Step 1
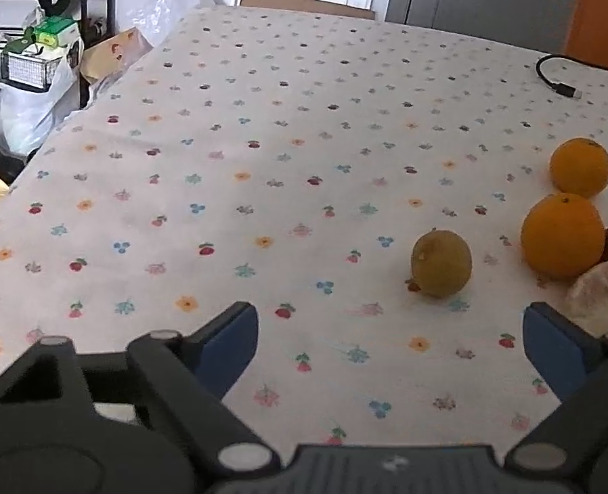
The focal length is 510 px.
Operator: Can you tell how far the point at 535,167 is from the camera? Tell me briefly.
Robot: Looks like 29.4 cm.
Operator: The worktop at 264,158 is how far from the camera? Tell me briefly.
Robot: About 26.9 cm from the camera.
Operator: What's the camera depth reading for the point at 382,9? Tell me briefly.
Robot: About 156.6 cm.
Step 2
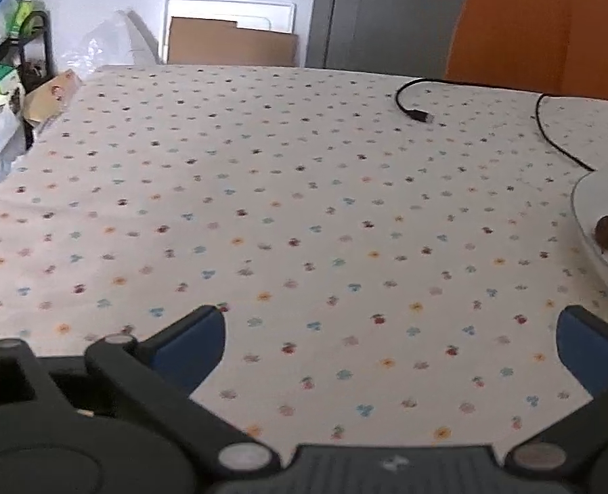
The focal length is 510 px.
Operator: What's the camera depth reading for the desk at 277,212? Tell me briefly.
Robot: About 35.4 cm from the camera.
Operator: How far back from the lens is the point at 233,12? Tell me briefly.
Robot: It's 160.8 cm away.
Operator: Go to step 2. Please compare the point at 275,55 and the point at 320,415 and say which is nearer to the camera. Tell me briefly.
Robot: The point at 320,415, by the look of it.
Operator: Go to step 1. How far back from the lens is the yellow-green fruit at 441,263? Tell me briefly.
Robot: Depth: 19.6 cm.
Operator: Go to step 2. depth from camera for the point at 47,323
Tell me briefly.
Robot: Close to 25.9 cm.
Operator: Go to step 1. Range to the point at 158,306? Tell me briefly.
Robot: Close to 18.9 cm.
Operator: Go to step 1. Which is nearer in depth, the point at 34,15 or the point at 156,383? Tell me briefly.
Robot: The point at 156,383 is the nearer one.
